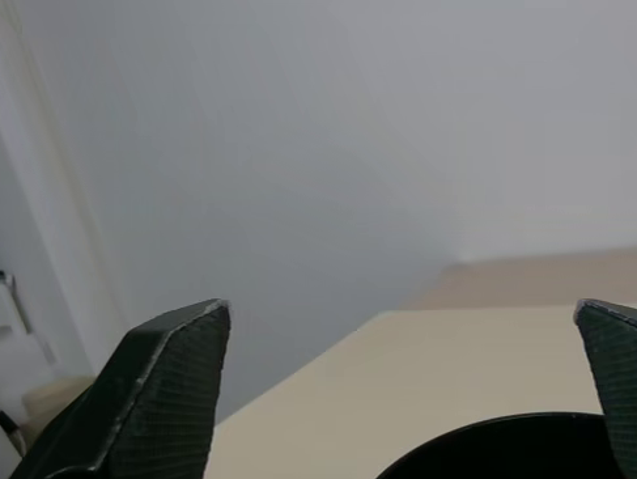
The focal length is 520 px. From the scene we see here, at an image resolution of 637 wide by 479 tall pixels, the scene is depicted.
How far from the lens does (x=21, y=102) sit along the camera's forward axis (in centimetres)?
128.1

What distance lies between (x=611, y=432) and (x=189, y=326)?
0.074 meters

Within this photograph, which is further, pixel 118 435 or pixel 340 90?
pixel 340 90

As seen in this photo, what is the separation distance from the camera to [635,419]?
0.076 meters

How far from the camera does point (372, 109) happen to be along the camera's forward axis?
2.608ft

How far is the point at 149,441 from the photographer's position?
2.56 inches

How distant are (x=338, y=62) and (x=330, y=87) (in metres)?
0.039

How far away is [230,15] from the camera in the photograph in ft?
2.870

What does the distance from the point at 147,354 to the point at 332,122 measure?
79.0 centimetres

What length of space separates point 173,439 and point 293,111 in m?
0.826

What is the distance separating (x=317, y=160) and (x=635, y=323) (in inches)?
31.63

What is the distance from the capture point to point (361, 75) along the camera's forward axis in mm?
789

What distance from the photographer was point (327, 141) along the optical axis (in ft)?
2.777

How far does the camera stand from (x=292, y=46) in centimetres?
83.2

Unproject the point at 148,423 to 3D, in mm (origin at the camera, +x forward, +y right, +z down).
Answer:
(65, -21, 23)

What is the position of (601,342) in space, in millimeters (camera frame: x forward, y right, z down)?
(87, 50, 18)

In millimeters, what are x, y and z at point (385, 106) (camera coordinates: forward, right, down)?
(784, 101, -199)

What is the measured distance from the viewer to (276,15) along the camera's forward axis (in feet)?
2.728

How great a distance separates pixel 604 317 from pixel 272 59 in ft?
2.746
